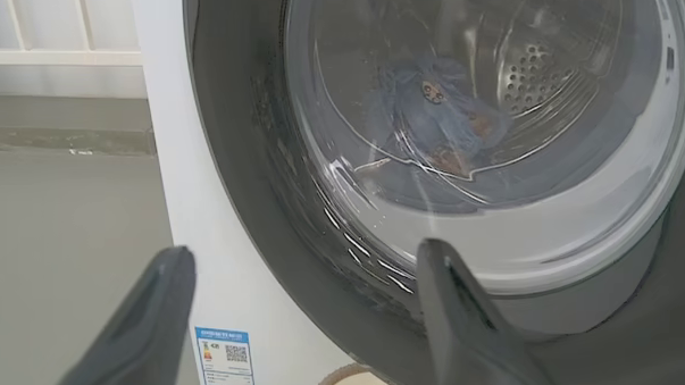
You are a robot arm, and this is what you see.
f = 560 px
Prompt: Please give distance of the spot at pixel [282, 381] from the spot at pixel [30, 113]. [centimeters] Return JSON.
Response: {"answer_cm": 112.5}

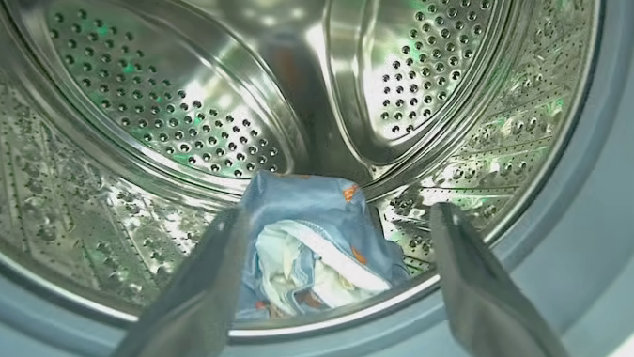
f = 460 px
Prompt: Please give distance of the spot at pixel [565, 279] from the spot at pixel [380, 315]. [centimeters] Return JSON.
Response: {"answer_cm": 9.9}

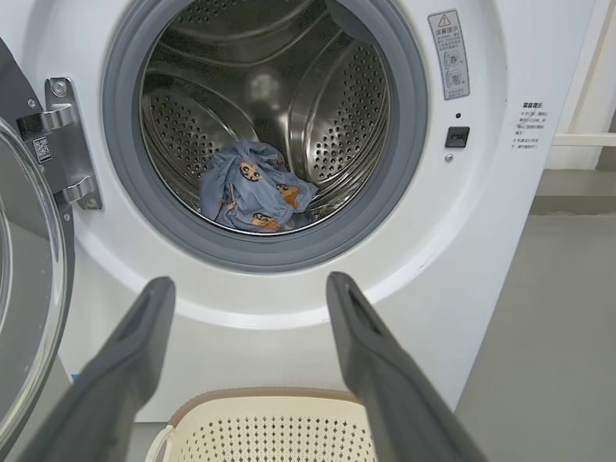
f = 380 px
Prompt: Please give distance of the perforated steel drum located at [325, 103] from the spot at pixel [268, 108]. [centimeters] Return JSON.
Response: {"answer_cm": 10.3}

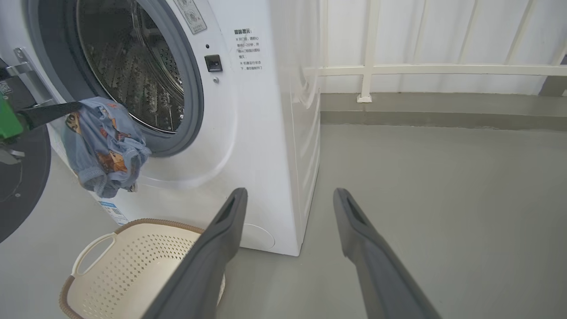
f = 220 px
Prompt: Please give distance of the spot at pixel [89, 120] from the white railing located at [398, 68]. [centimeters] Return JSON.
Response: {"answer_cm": 103.3}

